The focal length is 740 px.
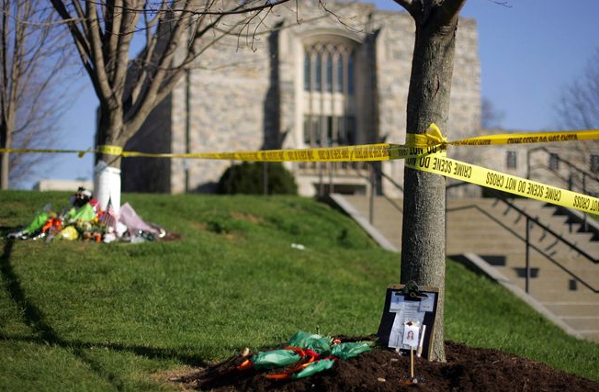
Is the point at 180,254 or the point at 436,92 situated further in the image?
the point at 180,254

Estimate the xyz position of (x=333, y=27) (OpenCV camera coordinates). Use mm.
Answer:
(1414, -7133, 31230)

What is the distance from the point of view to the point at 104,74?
10.5m

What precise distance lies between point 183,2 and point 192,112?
19.6 m

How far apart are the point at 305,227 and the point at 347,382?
10.9 metres

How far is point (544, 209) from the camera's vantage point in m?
17.4

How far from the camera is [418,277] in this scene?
5693mm

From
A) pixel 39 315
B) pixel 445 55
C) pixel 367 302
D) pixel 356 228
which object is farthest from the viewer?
pixel 356 228

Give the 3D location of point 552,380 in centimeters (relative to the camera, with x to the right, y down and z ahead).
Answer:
(182, 133, 534)

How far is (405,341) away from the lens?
5462 mm

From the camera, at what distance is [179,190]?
97.2 feet

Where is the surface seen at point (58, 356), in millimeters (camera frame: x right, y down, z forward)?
(-1896, 1264, 5799)

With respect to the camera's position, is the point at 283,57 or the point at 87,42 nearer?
the point at 87,42

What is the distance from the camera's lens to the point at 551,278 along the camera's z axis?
43.7ft

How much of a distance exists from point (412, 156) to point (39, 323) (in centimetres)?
392

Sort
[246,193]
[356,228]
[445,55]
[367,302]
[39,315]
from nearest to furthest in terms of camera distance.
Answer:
[445,55] < [39,315] < [367,302] < [356,228] < [246,193]

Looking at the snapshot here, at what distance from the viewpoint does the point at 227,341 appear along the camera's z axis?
6.85m

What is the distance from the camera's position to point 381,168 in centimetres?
3068

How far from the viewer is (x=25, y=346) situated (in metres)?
6.13

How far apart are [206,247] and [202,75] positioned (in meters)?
19.6

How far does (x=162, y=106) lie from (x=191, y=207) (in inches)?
680

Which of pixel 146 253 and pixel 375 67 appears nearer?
pixel 146 253

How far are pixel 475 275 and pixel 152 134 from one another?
2246 cm
